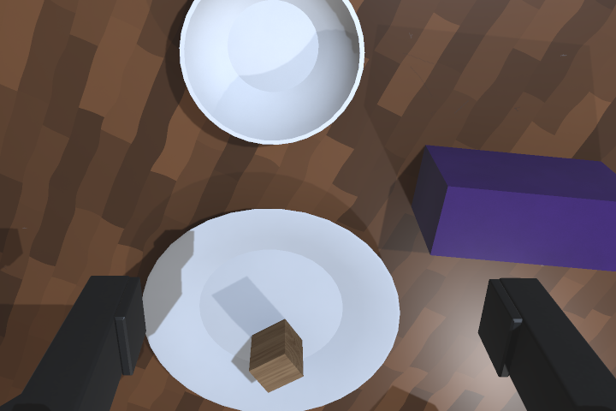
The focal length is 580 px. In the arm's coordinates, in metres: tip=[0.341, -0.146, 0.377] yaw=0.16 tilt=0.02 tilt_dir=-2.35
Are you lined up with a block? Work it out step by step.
Block: at (525, 209)
Going straight down, the gripper lands at: (297, 44)
Error right in the image ≈ 0.151 m
Error up in the image ≈ -0.090 m
Image right, in the arm's axes = (cos(yaw), sin(yaw)) = (cos(0.16), sin(0.16)) = (0.987, 0.159)
Image up, in the arm's axes = (-sin(yaw), cos(yaw)) = (-0.159, 0.987)
Move = error right × image right + error up × image up = 0.151 × (0.987, 0.159) + (-0.090) × (-0.159, 0.987) = (0.163, -0.065) m
Goal = tip + move = (0.341, -0.146) + (0.163, -0.065) = (0.504, -0.211) m
Length of the move = √(0.163² + (-0.065)²) = 0.175 m
Lined up (within 0.02 m)? 0.175 ≥ 0.02, so no
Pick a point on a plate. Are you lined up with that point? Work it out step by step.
Plate: at (262, 289)
Going straight down, the gripper lands at: (297, 44)
Error right in the image ≈ -0.026 m
Error up in the image ≈ -0.207 m
Image right, in the arm's axes = (cos(yaw), sin(yaw)) = (cos(0.16), sin(0.16)) = (0.987, 0.159)
Image up, in the arm's axes = (-sin(yaw), cos(yaw)) = (-0.159, 0.987)
Move = error right × image right + error up × image up = -0.026 × (0.987, 0.159) + (-0.207) × (-0.159, 0.987) = (0.007, -0.208) m
Goal = tip + move = (0.341, -0.146) + (0.007, -0.208) = (0.348, -0.354) m
Length of the move = √(0.007² + (-0.208)²) = 0.208 m
Lined up (within 0.02 m)? 0.208 ≥ 0.02, so no
